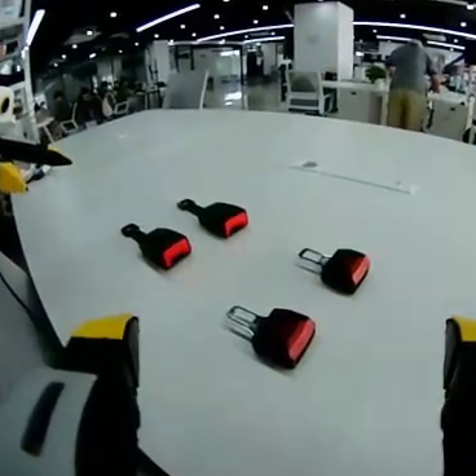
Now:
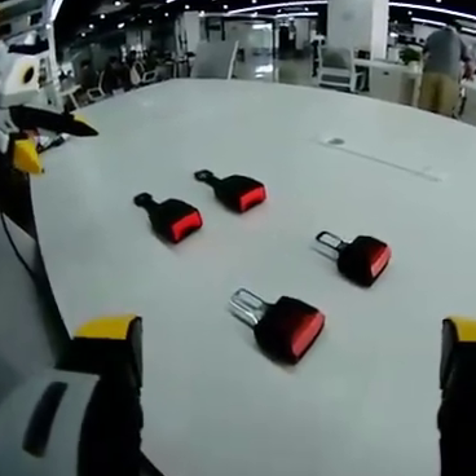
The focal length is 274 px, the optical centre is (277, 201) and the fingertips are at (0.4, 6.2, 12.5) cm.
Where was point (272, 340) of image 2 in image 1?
[269, 348]
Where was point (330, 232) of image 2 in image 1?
[311, 248]
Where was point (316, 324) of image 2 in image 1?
[308, 330]
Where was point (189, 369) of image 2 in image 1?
[193, 382]
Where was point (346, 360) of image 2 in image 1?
[339, 363]
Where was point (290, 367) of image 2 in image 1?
[287, 372]
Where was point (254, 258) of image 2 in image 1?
[243, 277]
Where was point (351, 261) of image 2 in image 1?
[333, 273]
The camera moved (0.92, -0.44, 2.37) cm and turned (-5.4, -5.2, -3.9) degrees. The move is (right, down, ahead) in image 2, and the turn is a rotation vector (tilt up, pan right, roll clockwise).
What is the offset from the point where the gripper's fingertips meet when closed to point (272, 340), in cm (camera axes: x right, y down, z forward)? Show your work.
Match in image 1: (269, 348)
Lens distortion: too large to triangulate
Estimated depth ~ 20.1 cm
Right of the camera ~ -0.4 cm
Down from the camera ~ 11.3 cm
Offset = (right, down, depth) - fingertips = (-0.4, 11.3, 20.1) - (0.4, 6.2, 12.5) = (-0.8, 5.1, 7.6) cm
Would closing now pinch that exact spot? no
